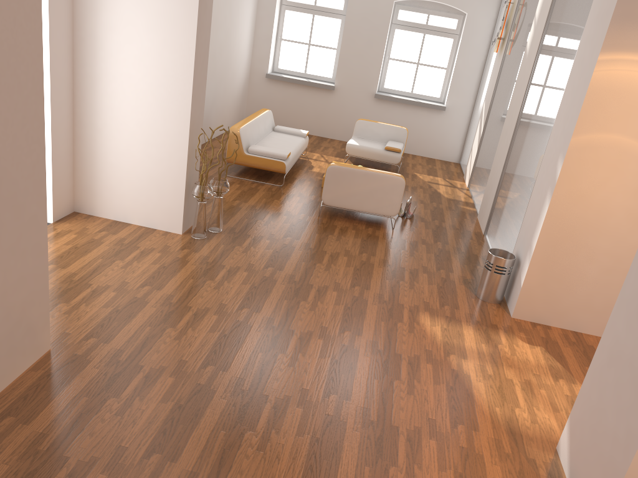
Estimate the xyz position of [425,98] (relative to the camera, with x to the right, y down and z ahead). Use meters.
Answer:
(2.04, -2.69, 10.59)

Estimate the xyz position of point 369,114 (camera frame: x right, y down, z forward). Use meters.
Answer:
(0.97, -2.37, 10.55)

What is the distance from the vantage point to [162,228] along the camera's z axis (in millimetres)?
5386

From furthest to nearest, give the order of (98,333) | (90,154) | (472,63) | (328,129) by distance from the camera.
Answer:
(328,129), (472,63), (90,154), (98,333)

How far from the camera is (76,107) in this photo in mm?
5099

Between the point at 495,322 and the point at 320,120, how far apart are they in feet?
22.6

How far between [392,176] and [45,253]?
13.0 ft

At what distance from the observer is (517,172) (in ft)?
19.2

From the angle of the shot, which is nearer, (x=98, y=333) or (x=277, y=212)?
(x=98, y=333)

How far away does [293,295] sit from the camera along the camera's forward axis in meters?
4.60

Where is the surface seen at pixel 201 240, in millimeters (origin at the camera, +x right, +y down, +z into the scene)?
(-1131, 15, 5322)

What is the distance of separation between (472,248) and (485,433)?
3.27 meters

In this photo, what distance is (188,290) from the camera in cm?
439

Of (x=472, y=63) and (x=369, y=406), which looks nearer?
(x=369, y=406)

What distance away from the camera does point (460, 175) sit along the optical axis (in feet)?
31.6

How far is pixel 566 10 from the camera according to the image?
5.25m

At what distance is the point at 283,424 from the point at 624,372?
70.8 inches

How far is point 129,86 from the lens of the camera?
494 centimetres

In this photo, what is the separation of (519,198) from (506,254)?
73 centimetres

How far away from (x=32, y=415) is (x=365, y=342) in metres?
2.21

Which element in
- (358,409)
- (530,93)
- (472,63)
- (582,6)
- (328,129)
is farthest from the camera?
(328,129)

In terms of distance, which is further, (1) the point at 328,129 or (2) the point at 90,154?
(1) the point at 328,129

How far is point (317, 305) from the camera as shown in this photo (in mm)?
4503
